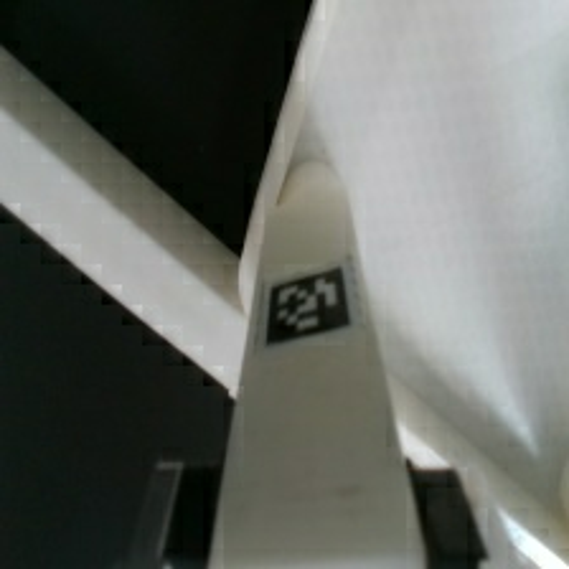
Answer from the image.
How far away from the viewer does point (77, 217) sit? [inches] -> About 6.1 in
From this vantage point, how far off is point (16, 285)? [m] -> About 0.195 m
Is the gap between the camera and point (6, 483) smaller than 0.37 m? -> Yes
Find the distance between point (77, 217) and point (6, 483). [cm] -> About 12.5 cm
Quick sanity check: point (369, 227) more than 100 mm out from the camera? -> Yes
